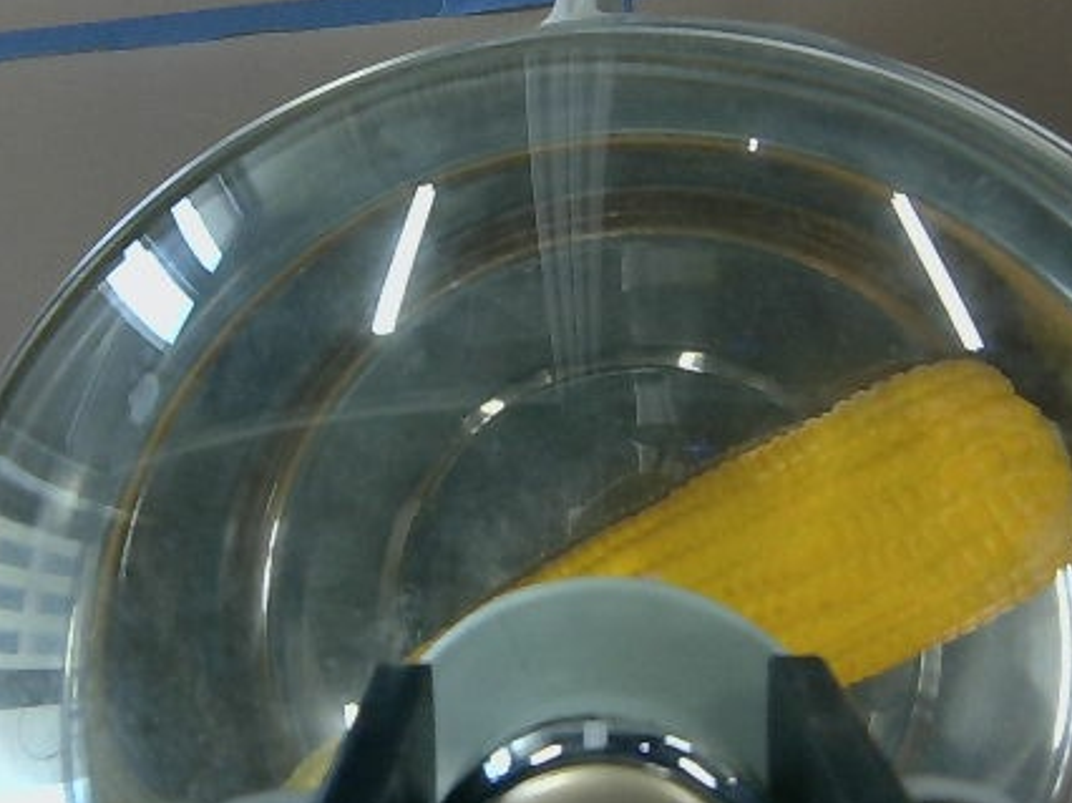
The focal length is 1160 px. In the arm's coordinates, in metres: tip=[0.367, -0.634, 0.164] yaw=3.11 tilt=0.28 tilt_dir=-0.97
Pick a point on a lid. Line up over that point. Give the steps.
Lid: pixel (459, 305)
Spot straight below the gripper: (594, 723)
Offset right in the picture ≈ -0.040 m
Offset up in the picture ≈ 0.071 m
Picture right, in the arm's axes = (cos(yaw), sin(yaw)) = (cos(3.11), sin(3.11)) = (-1.000, 0.032)
Picture up, in the arm's axes = (-sin(yaw), cos(yaw)) = (-0.032, -1.000)
Move = offset right * picture right + offset up * picture up = -0.040 * (-1.000, 0.032) + 0.071 * (-0.032, -1.000) = (0.038, -0.072) m
New position = tip + move = (0.367, -0.634) + (0.038, -0.072) = (0.405, -0.706) m
Length of the move = sqrt(0.038^2 + (-0.072)^2) = 0.081 m
Lined up before moving (within 0.02 m)? 0.081 >= 0.02, so no
